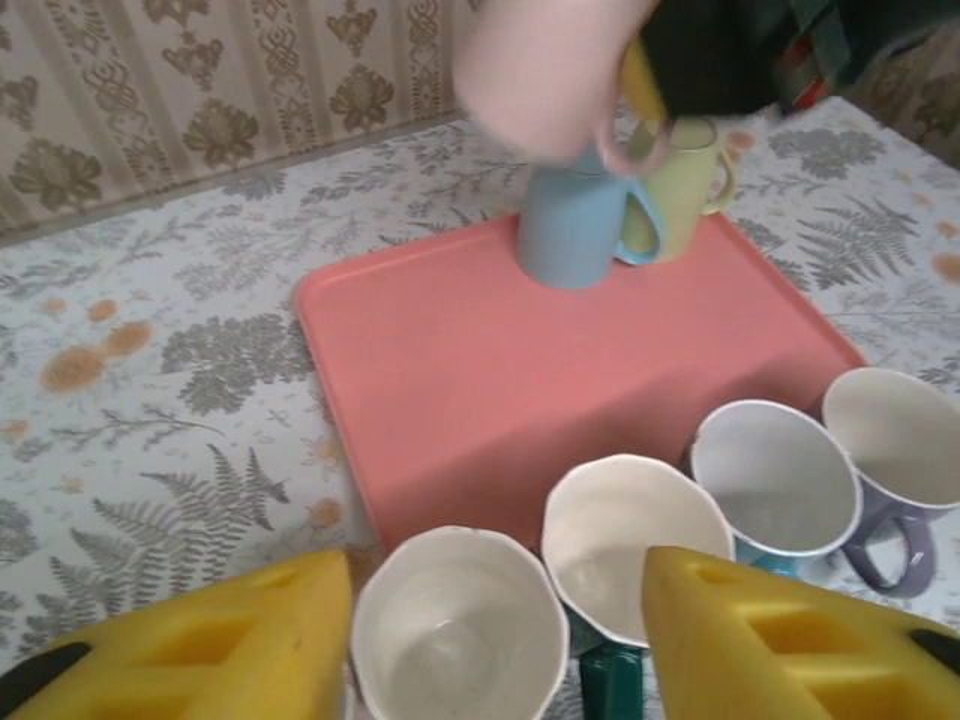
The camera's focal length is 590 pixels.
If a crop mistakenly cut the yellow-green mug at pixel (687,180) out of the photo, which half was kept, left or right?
Left.
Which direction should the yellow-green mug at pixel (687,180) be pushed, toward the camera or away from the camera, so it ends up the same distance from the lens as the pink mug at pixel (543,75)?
Toward the camera.
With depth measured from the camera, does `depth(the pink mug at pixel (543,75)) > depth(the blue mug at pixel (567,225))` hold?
No.
